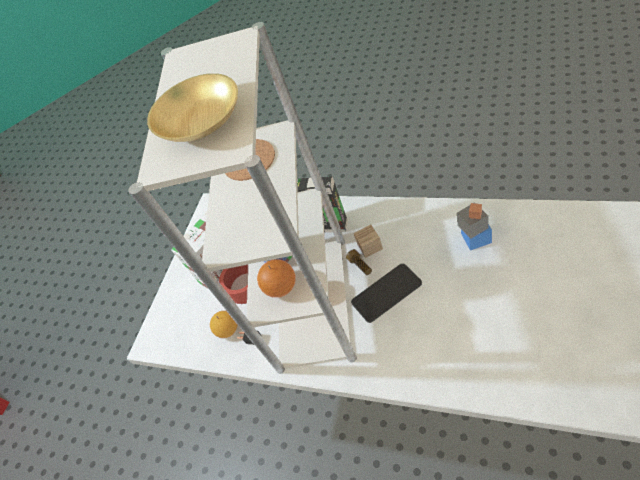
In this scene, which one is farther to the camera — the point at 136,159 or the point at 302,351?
the point at 136,159

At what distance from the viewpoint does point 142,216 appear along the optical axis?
2.439m

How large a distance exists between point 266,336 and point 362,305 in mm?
226

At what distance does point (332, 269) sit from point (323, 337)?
6.79 inches

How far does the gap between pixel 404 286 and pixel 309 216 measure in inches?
10.42

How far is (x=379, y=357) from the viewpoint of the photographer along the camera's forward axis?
3.529ft

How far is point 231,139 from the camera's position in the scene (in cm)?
67.1

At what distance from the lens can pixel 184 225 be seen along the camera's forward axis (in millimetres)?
2332

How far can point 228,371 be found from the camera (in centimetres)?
114.7

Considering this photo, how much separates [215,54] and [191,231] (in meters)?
0.504

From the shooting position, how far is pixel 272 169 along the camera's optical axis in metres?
0.905

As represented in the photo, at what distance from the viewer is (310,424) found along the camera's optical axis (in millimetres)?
1658

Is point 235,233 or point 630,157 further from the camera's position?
point 630,157

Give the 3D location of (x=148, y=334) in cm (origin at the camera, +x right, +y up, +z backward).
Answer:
(-41.2, -22.7, -126.2)

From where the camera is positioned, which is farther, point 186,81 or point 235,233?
point 235,233

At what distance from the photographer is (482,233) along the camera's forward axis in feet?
3.707

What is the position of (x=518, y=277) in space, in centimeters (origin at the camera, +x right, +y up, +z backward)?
(41.6, -7.9, -110.1)
